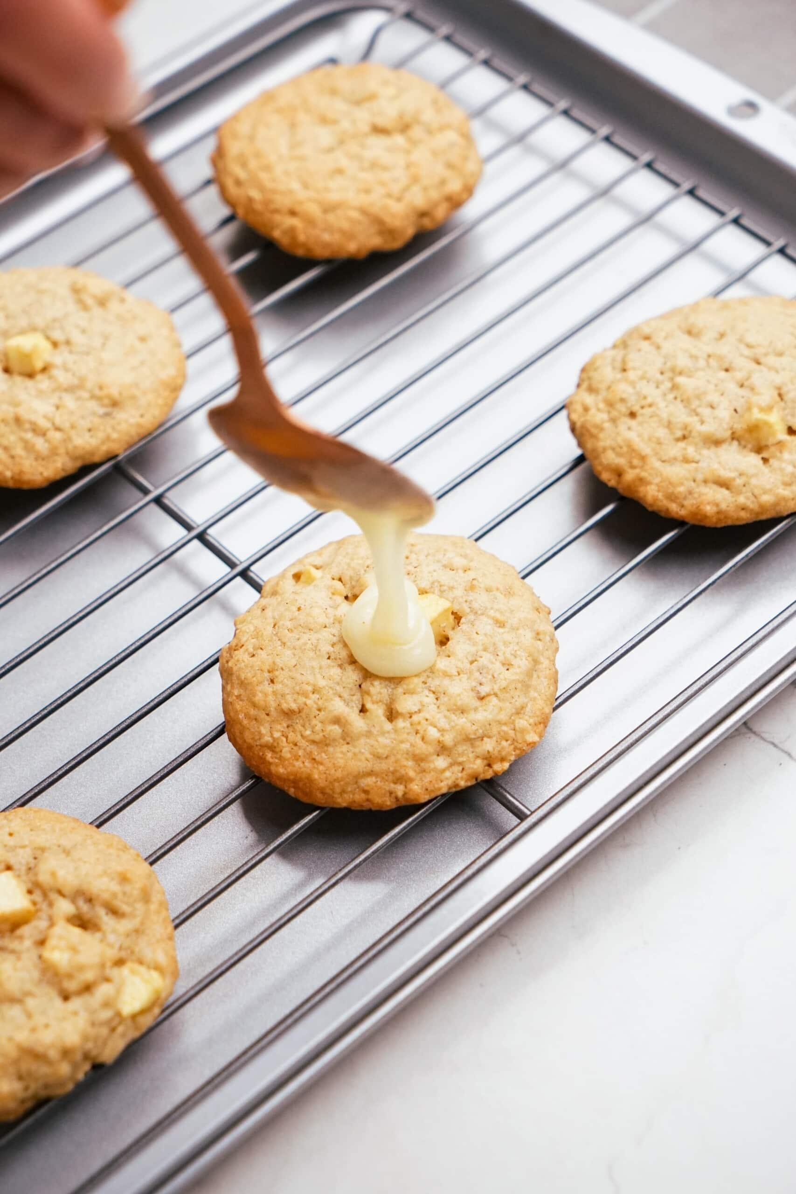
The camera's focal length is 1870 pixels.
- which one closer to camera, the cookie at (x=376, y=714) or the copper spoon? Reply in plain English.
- The copper spoon is closer to the camera.
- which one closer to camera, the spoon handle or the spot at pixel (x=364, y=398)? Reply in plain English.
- The spoon handle is closer to the camera.
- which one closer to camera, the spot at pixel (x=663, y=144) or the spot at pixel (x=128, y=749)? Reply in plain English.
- The spot at pixel (x=128, y=749) is closer to the camera.
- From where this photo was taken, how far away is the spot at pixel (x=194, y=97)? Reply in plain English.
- Maybe 61.8 centimetres.
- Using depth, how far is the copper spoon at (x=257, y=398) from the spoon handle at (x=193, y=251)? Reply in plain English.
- Around 4.8 centimetres.
